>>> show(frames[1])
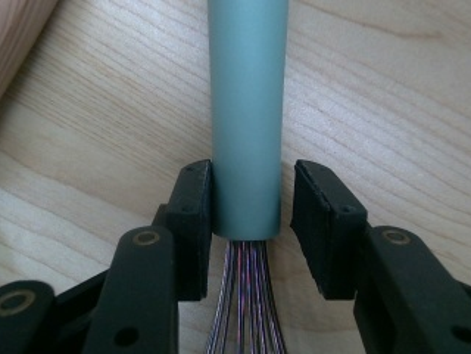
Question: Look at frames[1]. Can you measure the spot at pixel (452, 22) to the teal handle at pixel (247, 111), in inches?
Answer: 3.5 inches.

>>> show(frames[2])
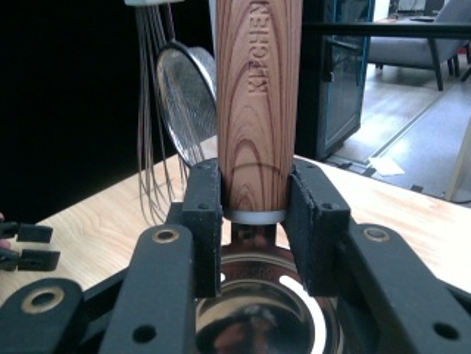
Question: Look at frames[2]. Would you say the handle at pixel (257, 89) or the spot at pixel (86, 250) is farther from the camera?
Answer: The spot at pixel (86, 250).

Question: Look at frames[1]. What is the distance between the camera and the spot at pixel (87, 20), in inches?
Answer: 4.3 inches.

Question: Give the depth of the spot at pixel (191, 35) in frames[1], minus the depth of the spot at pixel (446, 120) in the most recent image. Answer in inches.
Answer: -83.3 inches.

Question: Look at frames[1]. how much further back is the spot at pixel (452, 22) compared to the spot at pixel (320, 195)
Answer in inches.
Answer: 1.3 inches.

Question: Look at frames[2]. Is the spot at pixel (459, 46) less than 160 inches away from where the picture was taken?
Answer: Yes.

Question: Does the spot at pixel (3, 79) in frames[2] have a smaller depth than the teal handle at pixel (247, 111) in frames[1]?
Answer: No.

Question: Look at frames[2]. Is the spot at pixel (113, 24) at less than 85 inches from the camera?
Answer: Yes.

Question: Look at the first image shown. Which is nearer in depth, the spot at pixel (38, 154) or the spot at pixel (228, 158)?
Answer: The spot at pixel (228, 158).

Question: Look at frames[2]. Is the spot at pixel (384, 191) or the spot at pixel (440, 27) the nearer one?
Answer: The spot at pixel (384, 191).

